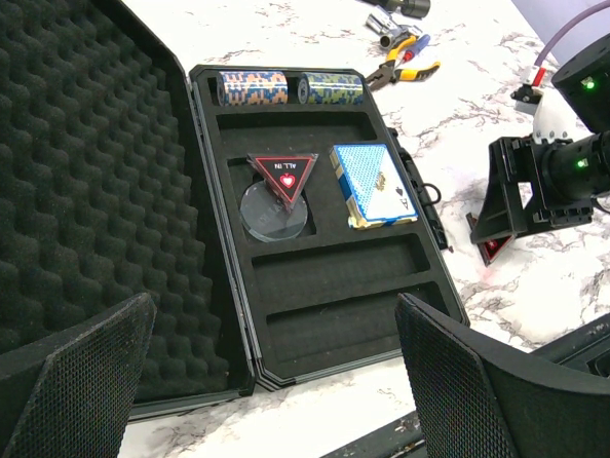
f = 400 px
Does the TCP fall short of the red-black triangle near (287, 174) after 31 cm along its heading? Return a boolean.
False
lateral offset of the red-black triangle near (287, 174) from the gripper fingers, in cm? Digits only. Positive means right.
0.2
